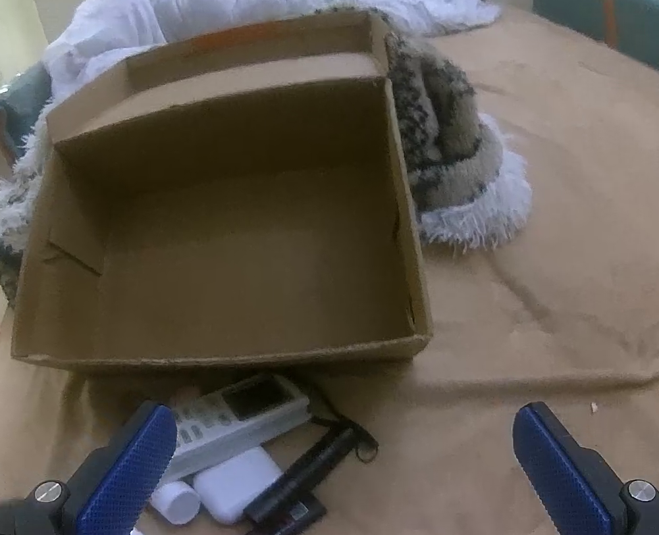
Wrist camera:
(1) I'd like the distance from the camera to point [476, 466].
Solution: I'd estimate 21.6 centimetres.
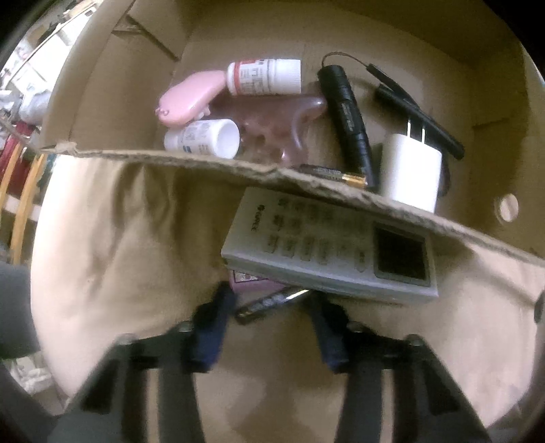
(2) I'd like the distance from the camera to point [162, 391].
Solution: I'd estimate 4.2 centimetres.
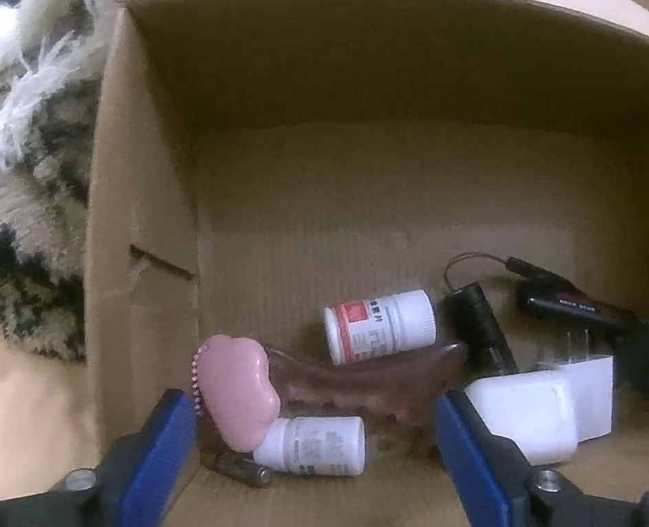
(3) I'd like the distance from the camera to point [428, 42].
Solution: I'd estimate 14.8 centimetres.
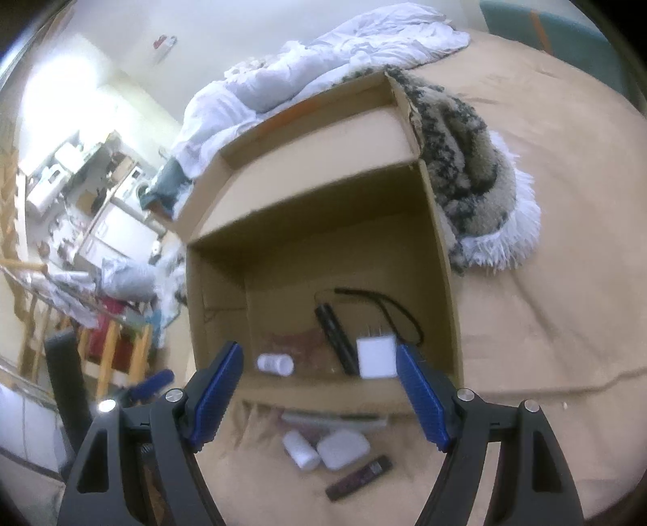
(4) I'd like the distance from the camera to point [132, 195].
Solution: I'd estimate 211.3 centimetres.
